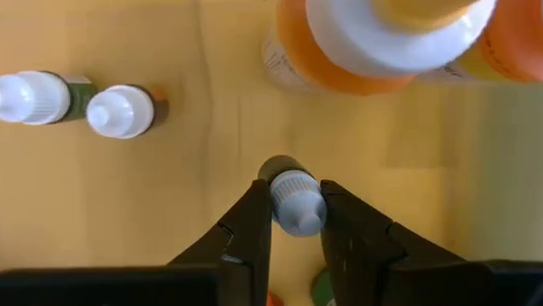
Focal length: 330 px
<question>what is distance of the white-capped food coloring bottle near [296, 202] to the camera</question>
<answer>about 0.092 m</answer>
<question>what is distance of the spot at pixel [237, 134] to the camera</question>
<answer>about 0.146 m</answer>
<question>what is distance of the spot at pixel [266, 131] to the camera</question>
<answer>about 0.147 m</answer>
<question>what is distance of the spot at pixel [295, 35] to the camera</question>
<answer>about 0.067 m</answer>
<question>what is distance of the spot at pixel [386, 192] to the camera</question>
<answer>about 0.158 m</answer>
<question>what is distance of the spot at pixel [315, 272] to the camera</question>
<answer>about 0.163 m</answer>
